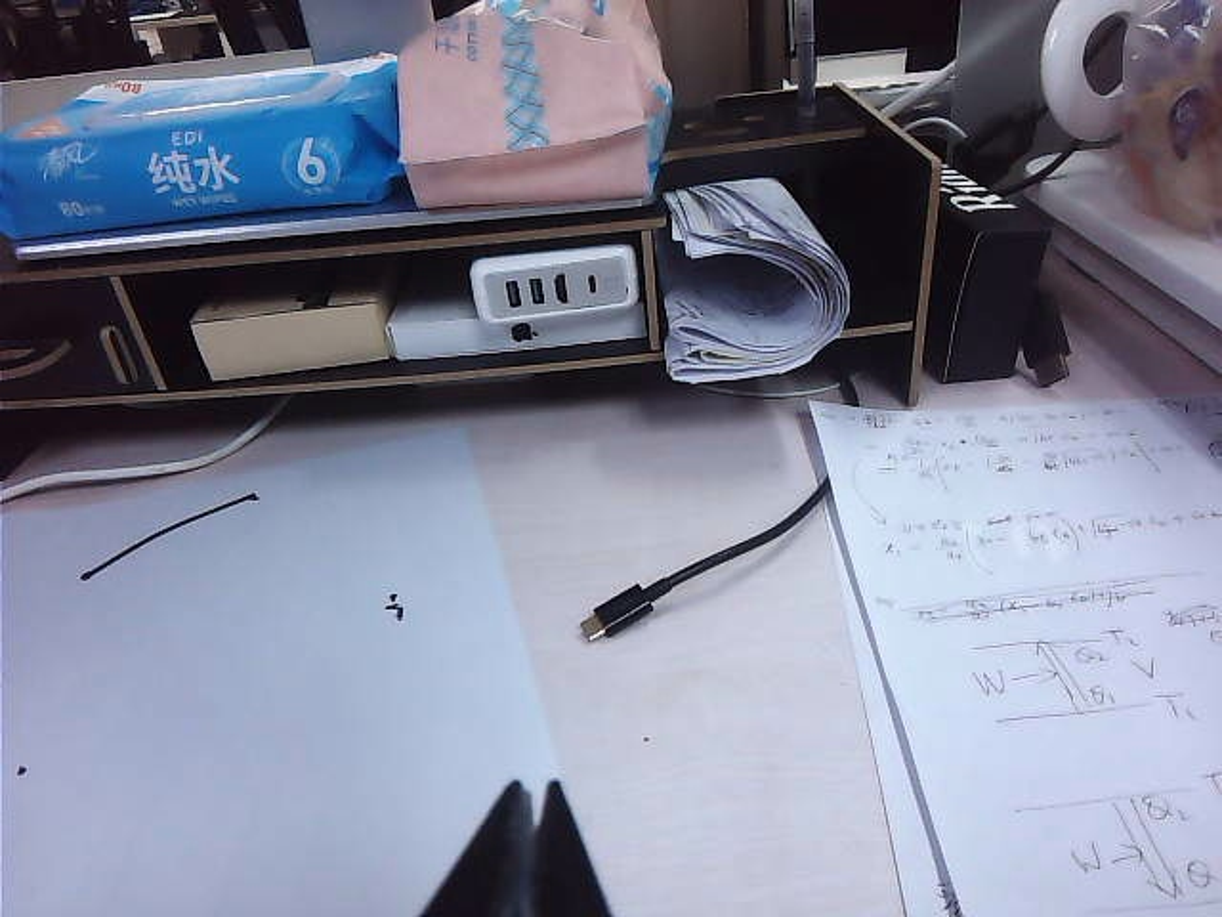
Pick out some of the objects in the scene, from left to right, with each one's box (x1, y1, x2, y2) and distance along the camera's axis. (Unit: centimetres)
blue wet wipes pack: [0, 55, 403, 239], 37.9 cm
wooden desk shelf: [0, 88, 938, 409], 45.9 cm
handwritten paper sheet: [2, 420, 558, 917], 31.6 cm
beige cardboard box: [191, 269, 393, 380], 42.0 cm
pink tissue pack: [399, 0, 672, 208], 36.7 cm
white power strip: [470, 245, 640, 325], 40.4 cm
black USB cable: [580, 374, 859, 642], 31.7 cm
handwritten paper sheet: [813, 397, 1222, 917], 31.6 cm
black box: [924, 168, 1050, 382], 41.3 cm
black USB cable: [1022, 292, 1071, 388], 44.1 cm
clear plastic bag: [1123, 0, 1222, 237], 40.6 cm

